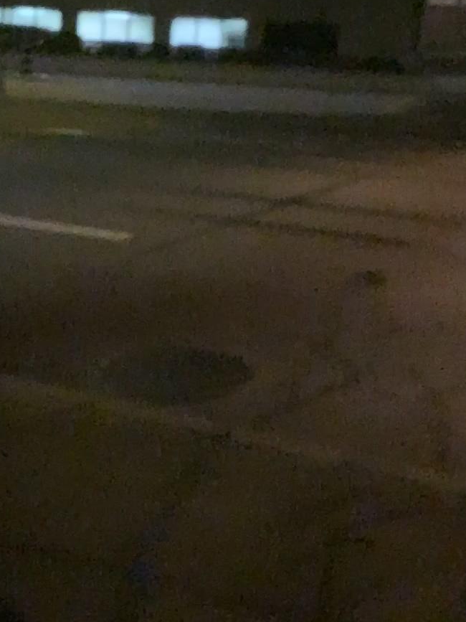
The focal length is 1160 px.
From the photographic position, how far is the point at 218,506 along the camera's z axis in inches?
139

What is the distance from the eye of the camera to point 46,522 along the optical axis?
331cm

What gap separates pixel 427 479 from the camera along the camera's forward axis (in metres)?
4.02

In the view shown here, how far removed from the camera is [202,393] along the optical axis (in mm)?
4749

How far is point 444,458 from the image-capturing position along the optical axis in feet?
14.1

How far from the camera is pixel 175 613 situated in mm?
2826

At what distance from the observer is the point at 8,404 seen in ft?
14.4

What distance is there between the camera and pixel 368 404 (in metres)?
4.87
